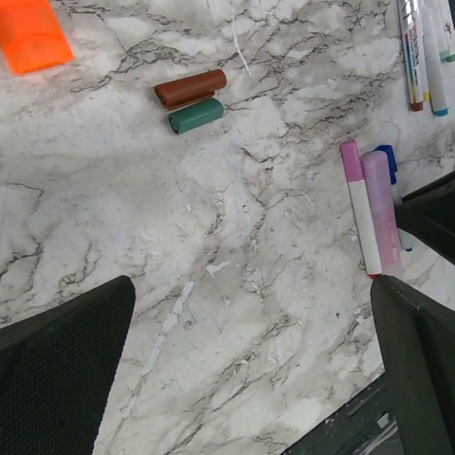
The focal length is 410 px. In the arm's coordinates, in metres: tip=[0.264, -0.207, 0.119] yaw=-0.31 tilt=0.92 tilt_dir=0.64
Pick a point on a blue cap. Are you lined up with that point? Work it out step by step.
Blue cap: at (387, 149)
Spot straight below the gripper: (141, 238)
Error right in the picture: about 0.200 m
Error up in the picture: about 0.054 m
Picture right, in the arm's axes = (cos(yaw), sin(yaw)) = (cos(-0.31), sin(-0.31)) = (0.952, -0.305)
Picture up, in the arm's axes = (-sin(yaw), cos(yaw)) = (0.305, 0.952)
Move = error right * picture right + error up * picture up = 0.200 * (0.952, -0.305) + 0.054 * (0.305, 0.952) = (0.207, -0.010) m
Goal = tip + move = (0.264, -0.207) + (0.207, -0.010) = (0.471, -0.217) m
Distance to move = sqrt(0.207^2 + (-0.010)^2) = 0.207 m
Lined up (within 0.02 m)? 0.207 >= 0.02, so no
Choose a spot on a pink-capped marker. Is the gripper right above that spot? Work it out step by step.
Pink-capped marker: at (350, 154)
Spot straight below the gripper: (141, 238)
Error right in the picture: about 0.162 m
Error up in the picture: about 0.049 m
Picture right, in the arm's axes = (cos(yaw), sin(yaw)) = (cos(-0.31), sin(-0.31)) = (0.952, -0.305)
Picture up, in the arm's axes = (-sin(yaw), cos(yaw)) = (0.305, 0.952)
Move = error right * picture right + error up * picture up = 0.162 * (0.952, -0.305) + 0.049 * (0.305, 0.952) = (0.169, -0.003) m
Goal = tip + move = (0.264, -0.207) + (0.169, -0.003) = (0.433, -0.210) m
Distance to move = sqrt(0.169^2 + (-0.003)^2) = 0.169 m
Lined up (within 0.02 m)? 0.169 >= 0.02, so no
